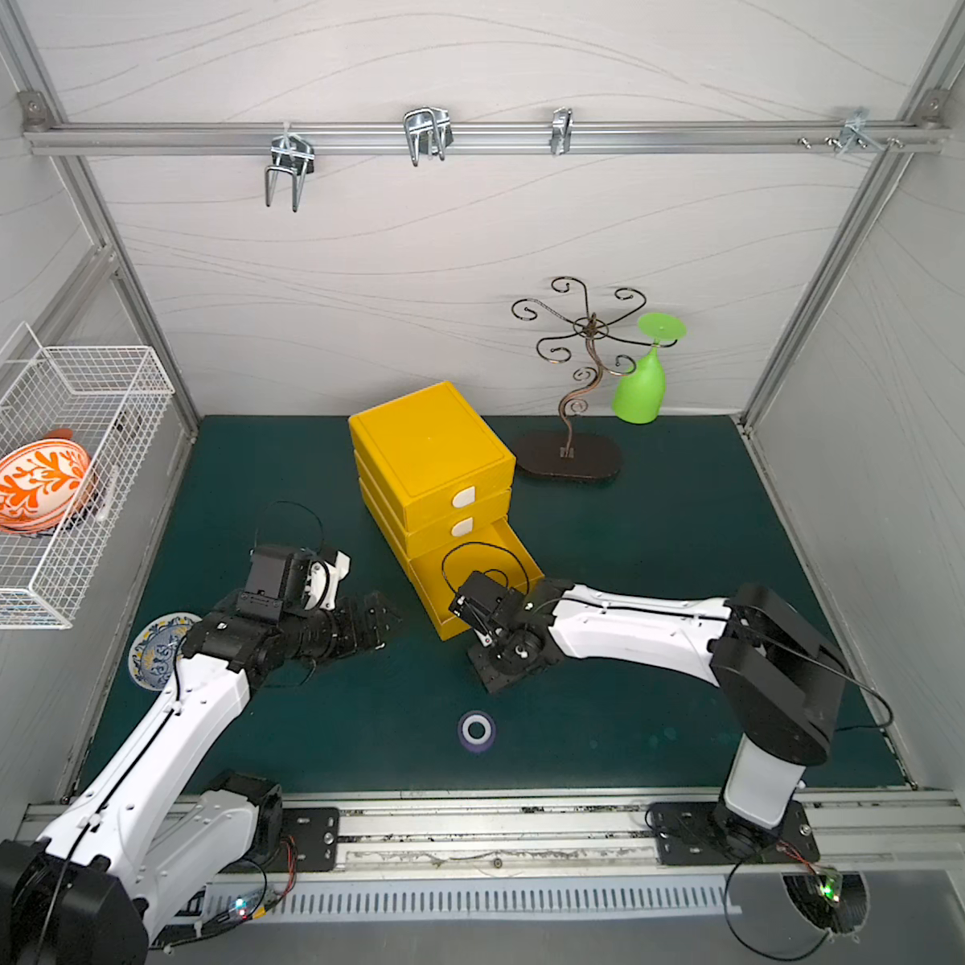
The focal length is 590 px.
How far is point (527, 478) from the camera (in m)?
1.145
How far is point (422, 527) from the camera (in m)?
0.885
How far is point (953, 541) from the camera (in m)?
0.781
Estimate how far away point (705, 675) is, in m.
0.474
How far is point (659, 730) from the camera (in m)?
0.840
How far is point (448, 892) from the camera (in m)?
0.720
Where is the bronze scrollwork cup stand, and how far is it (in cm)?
(562, 455), 115.8 cm
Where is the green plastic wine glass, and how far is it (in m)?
(638, 396), 0.976 m
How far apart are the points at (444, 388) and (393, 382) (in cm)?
22.1
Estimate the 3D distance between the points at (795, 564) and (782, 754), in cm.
64.7
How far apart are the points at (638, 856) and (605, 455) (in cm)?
67.4
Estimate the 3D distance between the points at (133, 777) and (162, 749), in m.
0.027
